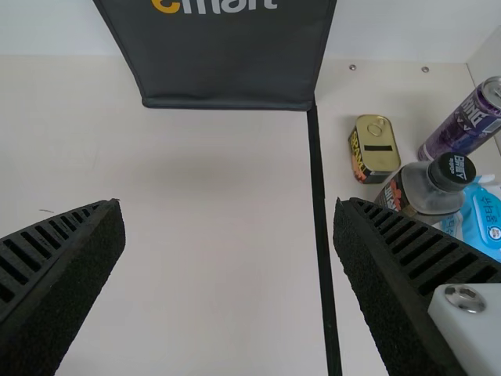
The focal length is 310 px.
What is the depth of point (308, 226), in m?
0.455
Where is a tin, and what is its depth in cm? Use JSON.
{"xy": [375, 149], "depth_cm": 46.5}
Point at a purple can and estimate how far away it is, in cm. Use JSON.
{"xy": [466, 121], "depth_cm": 40.8}
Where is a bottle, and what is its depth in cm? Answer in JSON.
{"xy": [427, 188], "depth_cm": 34.3}
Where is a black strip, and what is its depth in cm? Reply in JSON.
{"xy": [321, 211], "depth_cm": 46.5}
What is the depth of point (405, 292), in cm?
6.8
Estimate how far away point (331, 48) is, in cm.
58.0
